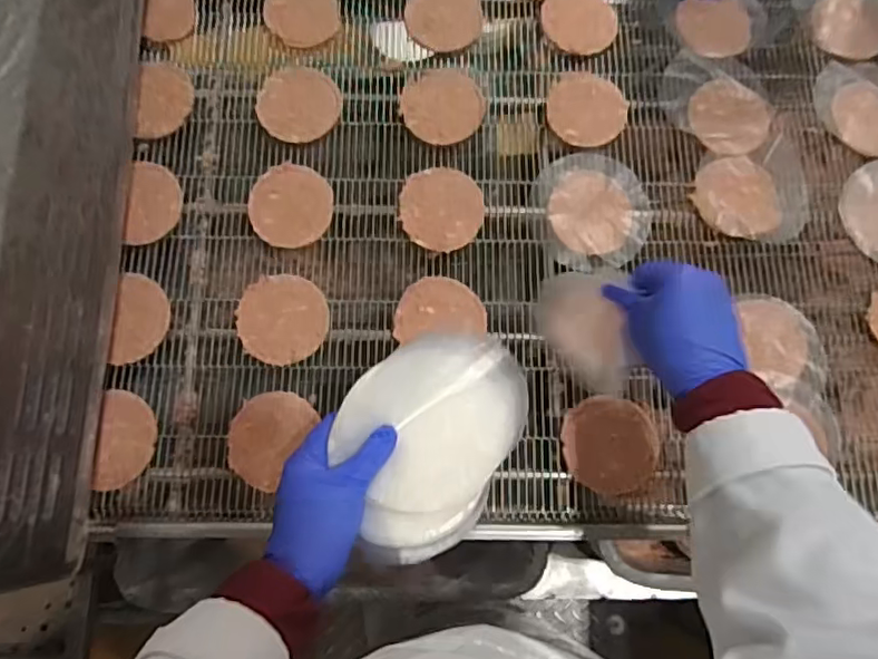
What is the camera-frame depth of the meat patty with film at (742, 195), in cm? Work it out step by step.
Edge pixels: (689, 194), (808, 194)
Physical size parallel to the image plane ≈ 12.1 cm
Apparent size = 808 - 689 = 119 px
Focal length ≈ 640 px
Depth = focal length · physical size / apparent size = 640 · 12.1 / 119 = 65.1 cm
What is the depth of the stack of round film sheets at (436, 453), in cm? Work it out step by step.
Edge pixels: (427, 334), (427, 560)
Physical size parallel to the image plane ≈ 16.8 cm
Apparent size = 560 - 334 = 226 px
Depth = focal length · physical size / apparent size = 640 · 16.8 / 226 = 47.6 cm
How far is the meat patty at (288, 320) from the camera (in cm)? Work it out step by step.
Edge pixels: (235, 320), (330, 320)
Physical size parallel to the image plane ≈ 9.0 cm
Apparent size = 330 - 235 = 95 px
Depth = focal length · physical size / apparent size = 640 · 9.0 / 95 = 60.6 cm
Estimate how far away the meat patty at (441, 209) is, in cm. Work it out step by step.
Edge pixels: (397, 209), (485, 209)
Physical size parallel to the image plane ≈ 8.7 cm
Apparent size = 485 - 397 = 88 px
Depth = focal length · physical size / apparent size = 640 · 8.7 / 88 = 63.3 cm
